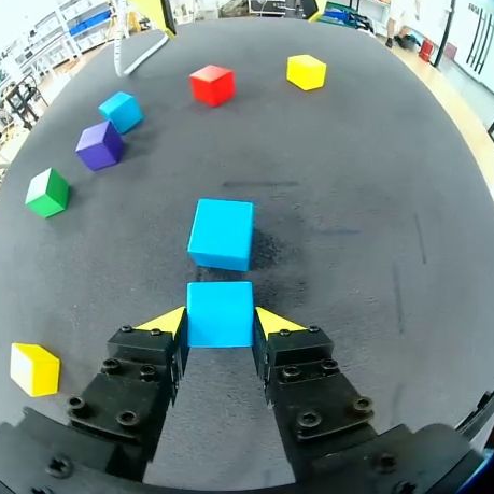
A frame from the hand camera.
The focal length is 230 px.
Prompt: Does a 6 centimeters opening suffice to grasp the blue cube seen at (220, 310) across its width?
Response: Yes

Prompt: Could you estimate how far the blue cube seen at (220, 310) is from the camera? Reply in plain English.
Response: The depth is 9.4 centimeters.

